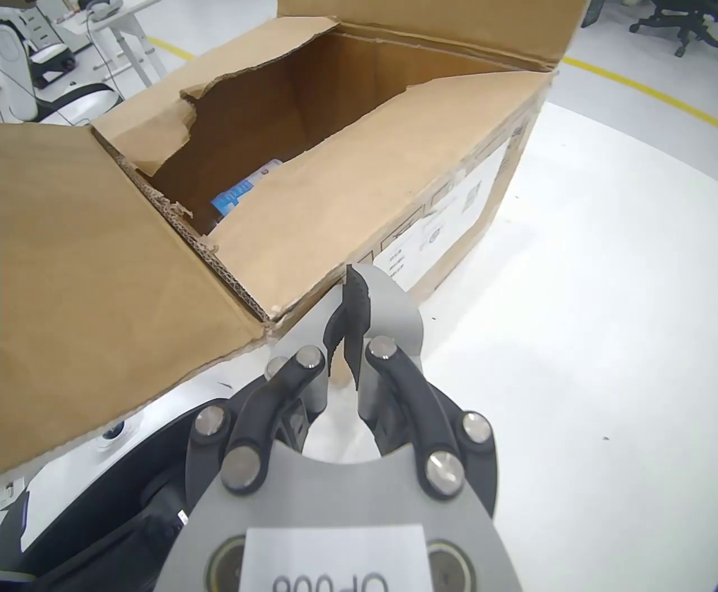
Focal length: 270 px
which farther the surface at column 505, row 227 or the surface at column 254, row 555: The surface at column 505, row 227
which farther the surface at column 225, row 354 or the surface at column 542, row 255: The surface at column 542, row 255
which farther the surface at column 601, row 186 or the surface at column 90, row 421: The surface at column 601, row 186
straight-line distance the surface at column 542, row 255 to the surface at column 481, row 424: 276 millimeters
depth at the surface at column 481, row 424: 68 millimeters
